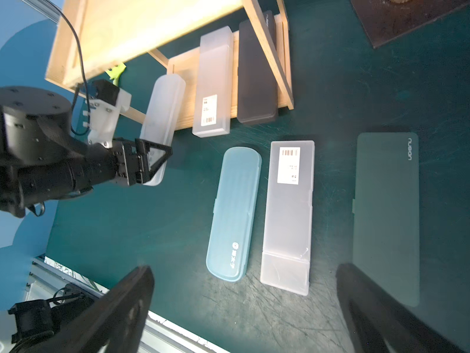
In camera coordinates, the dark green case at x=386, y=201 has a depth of 26.3 centimetres.
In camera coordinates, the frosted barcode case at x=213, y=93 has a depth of 38.8 centimetres.
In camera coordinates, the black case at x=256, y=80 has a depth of 35.6 centimetres.
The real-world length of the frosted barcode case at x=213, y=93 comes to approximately 21.6 centimetres.
